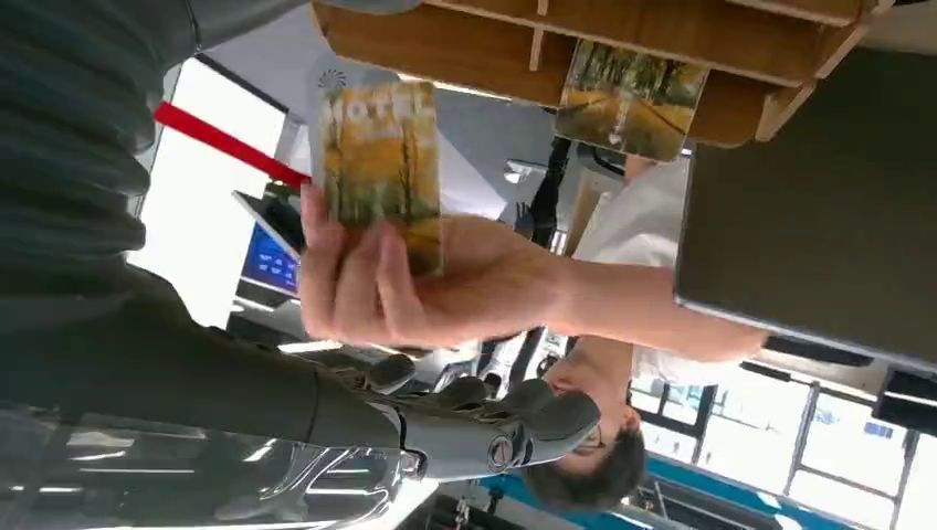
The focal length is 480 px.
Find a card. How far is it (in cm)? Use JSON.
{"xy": [632, 91], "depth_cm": 19.5}
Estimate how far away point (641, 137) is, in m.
0.199
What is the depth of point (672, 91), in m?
0.192
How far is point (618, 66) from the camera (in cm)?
19.4
